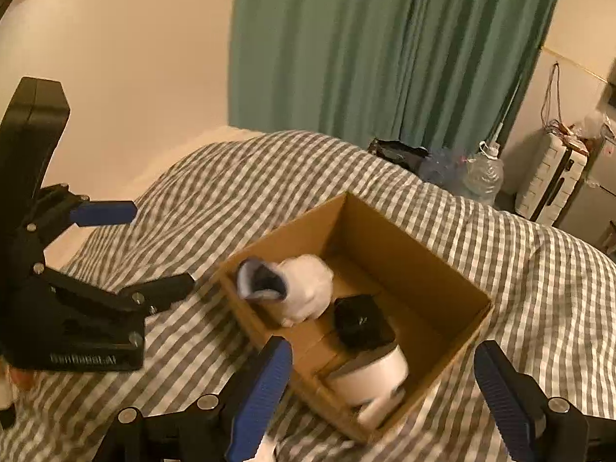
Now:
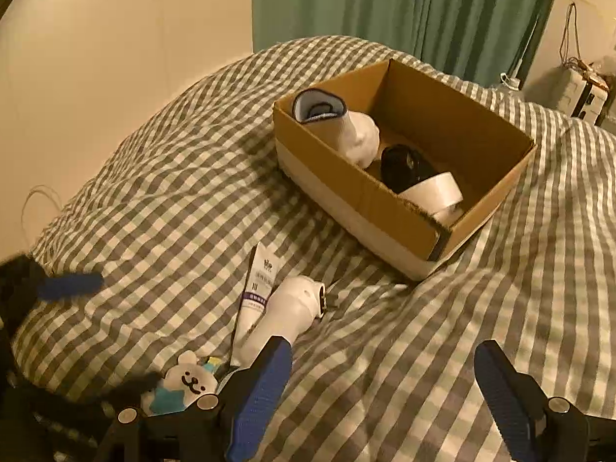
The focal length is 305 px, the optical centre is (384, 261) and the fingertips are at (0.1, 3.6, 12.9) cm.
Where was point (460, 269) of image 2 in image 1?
[404, 432]
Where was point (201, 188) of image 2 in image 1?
[158, 350]
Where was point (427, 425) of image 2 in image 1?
out of view
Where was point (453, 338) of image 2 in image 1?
out of view
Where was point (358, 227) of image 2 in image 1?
[306, 396]
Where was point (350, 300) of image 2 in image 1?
[301, 456]
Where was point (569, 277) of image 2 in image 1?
out of view
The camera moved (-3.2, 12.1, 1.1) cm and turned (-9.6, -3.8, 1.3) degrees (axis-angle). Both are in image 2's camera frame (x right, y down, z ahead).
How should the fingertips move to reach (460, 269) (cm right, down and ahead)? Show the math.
Same point in image 1: (404, 432)
Lens distortion: too large to triangulate
Estimated depth ~ 29.6 cm
Right of the camera ~ 7.6 cm
Down from the camera ~ 0.7 cm
From the fingertips = (right, down, depth) - fingertips = (7.6, 0.7, 29.6) - (0.1, 3.6, 12.9) = (7.5, -2.9, 16.7) cm
Between the fingers? no
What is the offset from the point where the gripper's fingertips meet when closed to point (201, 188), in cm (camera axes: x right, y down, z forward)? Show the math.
Same point in image 1: (158, 350)
Lens distortion: too large to triangulate
Estimated depth ~ 24.8 cm
Right of the camera ~ -17.5 cm
Down from the camera ~ -7.0 cm
From the fingertips = (right, down, depth) - fingertips = (-17.5, -7.0, 24.8) - (0.1, 3.6, 12.9) = (-17.6, -10.6, 11.9) cm
Between the fingers? no
